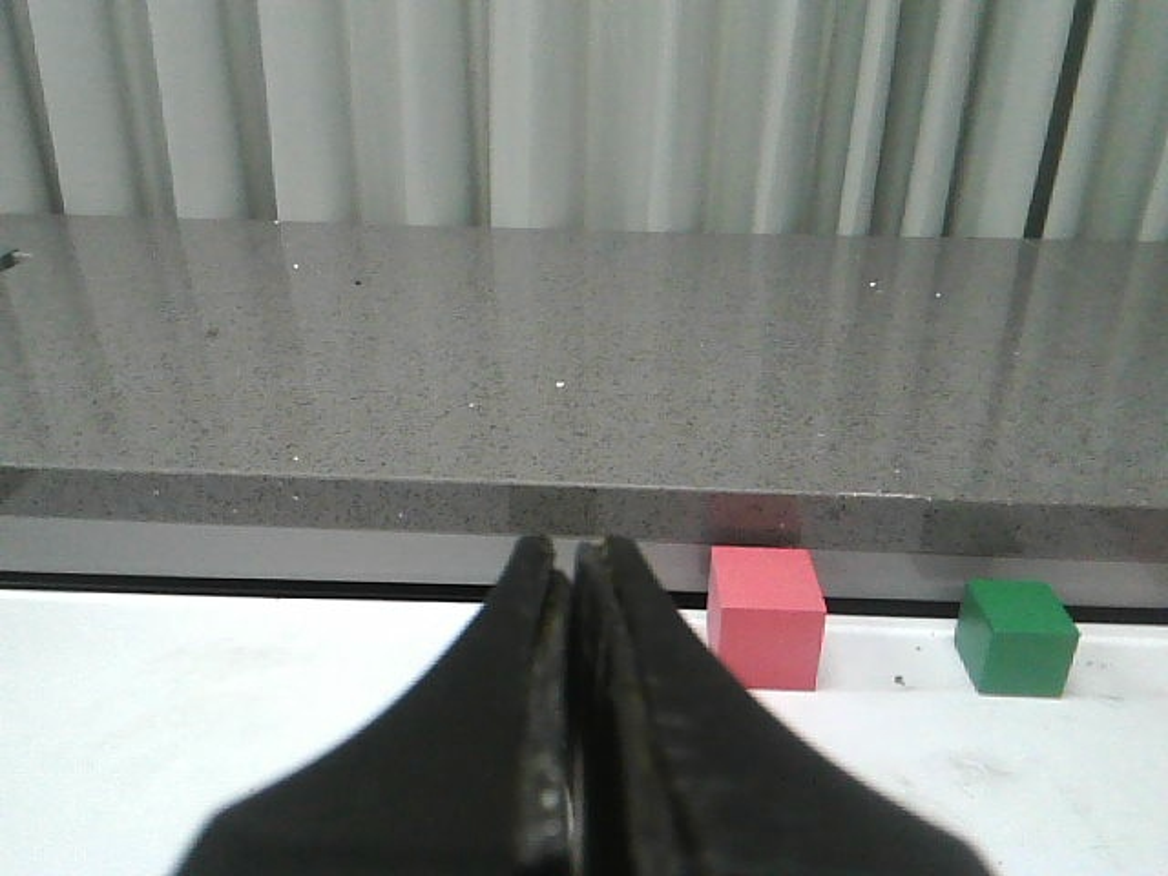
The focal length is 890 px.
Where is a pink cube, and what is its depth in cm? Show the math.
Position in the image: (763, 612)
Edges: (762, 686), (769, 548)
Span in the image = √((769 - 762)² + (686 - 548)²) = 138 px
Actual span ≈ 8.2 cm
Distance from the camera = focal length · actual span / span in the image = 890 · 8.2 / 138 = 52.9 cm
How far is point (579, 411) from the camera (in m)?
0.66
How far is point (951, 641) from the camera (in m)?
0.58
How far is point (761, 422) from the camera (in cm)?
64.5
